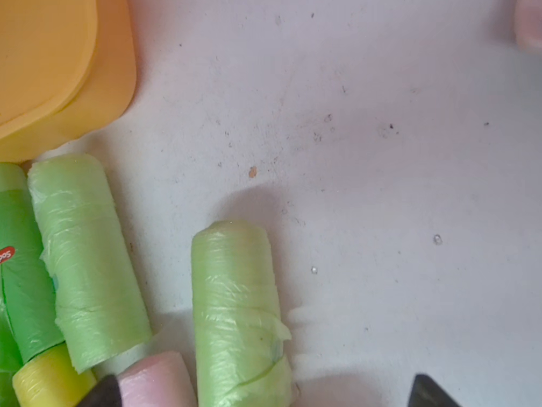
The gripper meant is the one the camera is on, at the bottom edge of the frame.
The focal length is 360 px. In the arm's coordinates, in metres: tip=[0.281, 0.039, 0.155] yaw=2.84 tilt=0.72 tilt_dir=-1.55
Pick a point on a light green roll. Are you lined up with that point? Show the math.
Light green roll: pixel (243, 372)
Where the gripper would land if lowered vertically: (325, 323)
Offset right in the image ≈ -0.042 m
Offset up in the image ≈ -0.021 m
Image right, in the arm's axes = (cos(yaw), sin(yaw)) = (cos(2.84), sin(2.84)) = (-0.955, 0.297)
Image up, in the arm's axes = (-sin(yaw), cos(yaw)) = (-0.297, -0.955)
Move = offset right × image right + offset up × image up = -0.042 × (-0.955, 0.297) + (-0.021) × (-0.297, -0.955) = (0.046, 0.008) m
Goal = tip + move = (0.281, 0.039) + (0.046, 0.008) = (0.327, 0.047) m
Length of the move = √(0.046² + 0.008²) = 0.047 m
Lined up (within 0.02 m)? 0.047 ≥ 0.02, so no
